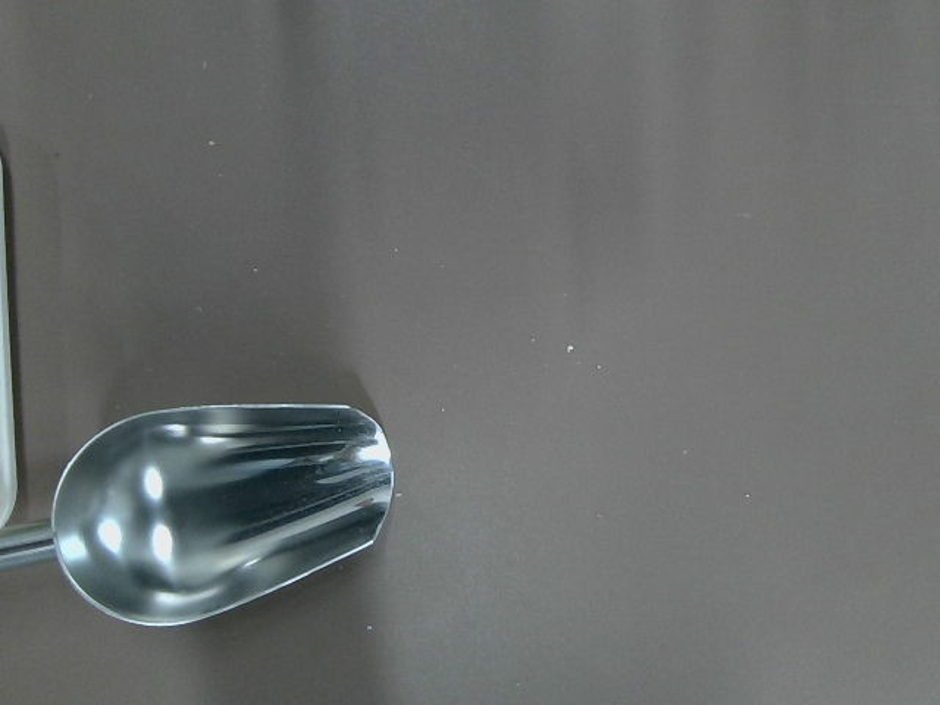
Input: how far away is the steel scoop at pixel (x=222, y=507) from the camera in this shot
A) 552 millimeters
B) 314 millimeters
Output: B
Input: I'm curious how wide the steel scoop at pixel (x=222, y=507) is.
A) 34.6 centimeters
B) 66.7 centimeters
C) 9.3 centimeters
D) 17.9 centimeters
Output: C
